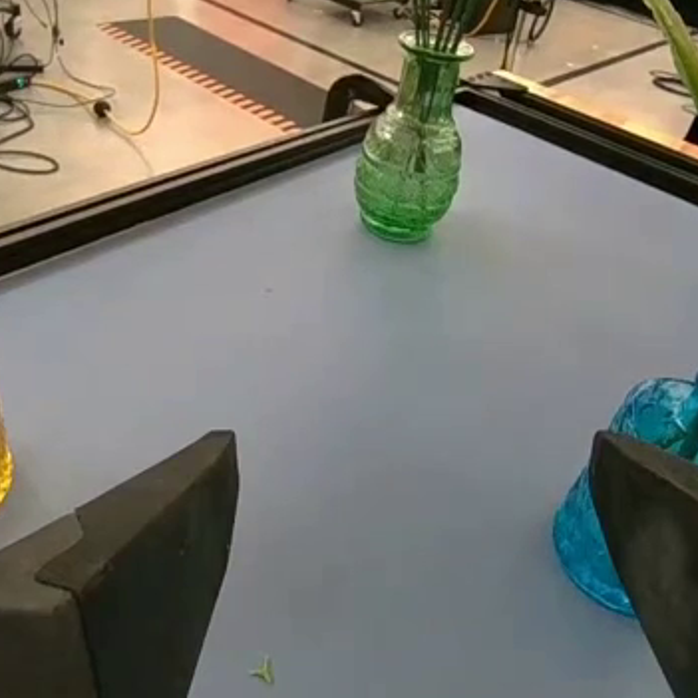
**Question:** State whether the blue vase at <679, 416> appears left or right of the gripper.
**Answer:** To bring the tool in line with the blue vase at <679, 416>, nudge it right.

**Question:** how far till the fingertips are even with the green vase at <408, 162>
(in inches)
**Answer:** Along the gripper's pointing direction, the green vase at <408, 162> lies ahead of the fingertips by 14 inches.

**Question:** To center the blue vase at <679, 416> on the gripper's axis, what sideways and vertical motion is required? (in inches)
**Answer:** Aligning the claw with the blue vase at <679, 416> in the gripper frame takes 4 inches to the right and 2 inches down.

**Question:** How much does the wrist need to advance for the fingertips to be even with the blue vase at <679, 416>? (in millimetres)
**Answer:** Counting only the direction the gripper points, the blue vase at <679, 416> is ahead of the jaw tips by 121 millimetres.

